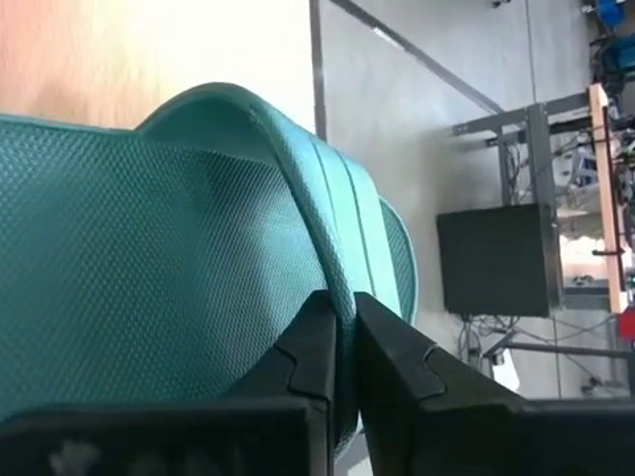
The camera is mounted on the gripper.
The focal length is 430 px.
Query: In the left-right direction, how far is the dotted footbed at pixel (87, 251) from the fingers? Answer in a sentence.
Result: The horizontal offset in the image from the tool tip to the dotted footbed at pixel (87, 251) is 6.6 cm left.
